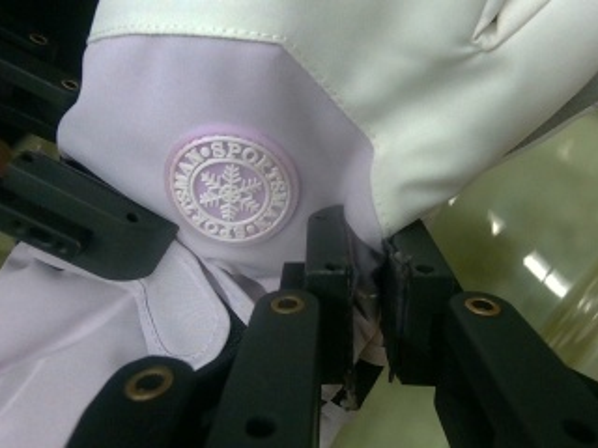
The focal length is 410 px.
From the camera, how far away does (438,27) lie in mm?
74

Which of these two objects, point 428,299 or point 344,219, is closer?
point 428,299

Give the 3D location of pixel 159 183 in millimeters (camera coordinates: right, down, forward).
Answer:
(-32, -9, 97)

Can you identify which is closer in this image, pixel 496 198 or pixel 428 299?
pixel 428 299

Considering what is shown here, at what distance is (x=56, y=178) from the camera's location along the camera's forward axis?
9.1 centimetres

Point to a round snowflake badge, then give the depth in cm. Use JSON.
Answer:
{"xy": [230, 189], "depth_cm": 9.4}

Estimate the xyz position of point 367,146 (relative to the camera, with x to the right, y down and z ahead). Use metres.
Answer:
(0.015, -0.017, 0.088)

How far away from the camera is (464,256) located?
7.01 inches

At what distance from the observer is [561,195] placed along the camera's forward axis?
175mm

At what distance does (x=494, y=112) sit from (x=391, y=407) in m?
0.131

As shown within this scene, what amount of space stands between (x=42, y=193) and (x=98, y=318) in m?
0.037

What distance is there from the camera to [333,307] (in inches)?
2.98

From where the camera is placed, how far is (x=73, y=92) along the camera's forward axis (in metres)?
0.132

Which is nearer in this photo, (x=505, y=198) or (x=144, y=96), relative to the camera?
(x=144, y=96)

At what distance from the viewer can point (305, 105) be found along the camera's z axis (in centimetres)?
8.4

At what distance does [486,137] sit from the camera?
0.081 metres

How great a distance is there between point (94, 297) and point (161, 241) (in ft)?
0.097
